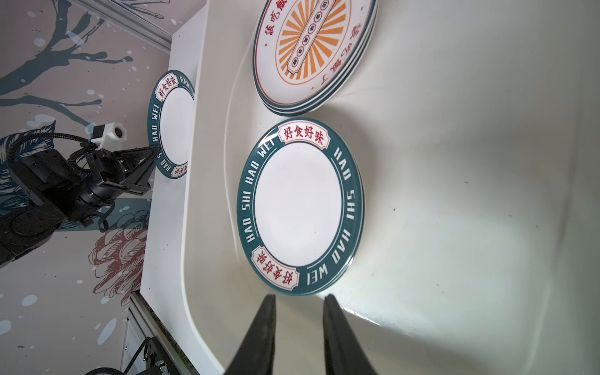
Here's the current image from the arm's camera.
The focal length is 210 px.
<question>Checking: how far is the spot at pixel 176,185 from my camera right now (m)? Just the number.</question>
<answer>0.509</answer>
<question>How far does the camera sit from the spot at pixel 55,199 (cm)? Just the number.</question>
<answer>38.0</answer>
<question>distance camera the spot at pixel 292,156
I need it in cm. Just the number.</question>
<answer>25.5</answer>
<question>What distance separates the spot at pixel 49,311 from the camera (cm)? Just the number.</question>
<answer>52.3</answer>
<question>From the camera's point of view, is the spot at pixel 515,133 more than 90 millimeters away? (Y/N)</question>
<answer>Y</answer>
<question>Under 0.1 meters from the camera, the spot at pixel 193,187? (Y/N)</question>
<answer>N</answer>
